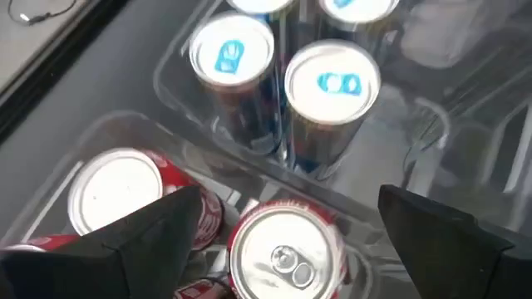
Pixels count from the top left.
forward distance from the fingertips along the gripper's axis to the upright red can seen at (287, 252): 1 centimeter
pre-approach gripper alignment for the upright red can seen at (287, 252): left 0 centimeters / down 4 centimeters
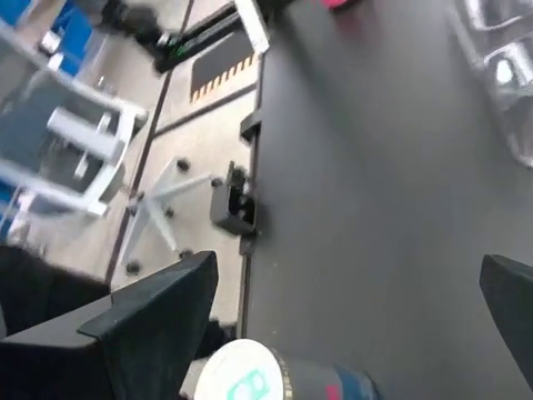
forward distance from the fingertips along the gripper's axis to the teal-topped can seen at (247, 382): 4 centimeters
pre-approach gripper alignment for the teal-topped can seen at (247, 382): left 4 centimeters / down 9 centimeters
